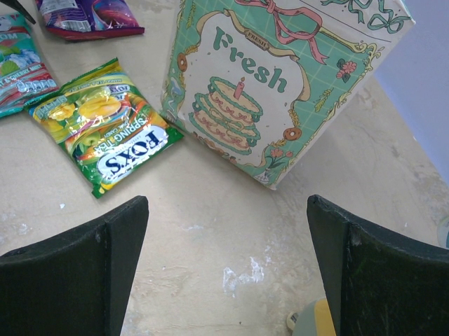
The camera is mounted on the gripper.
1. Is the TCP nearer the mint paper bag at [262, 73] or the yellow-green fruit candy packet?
mint paper bag
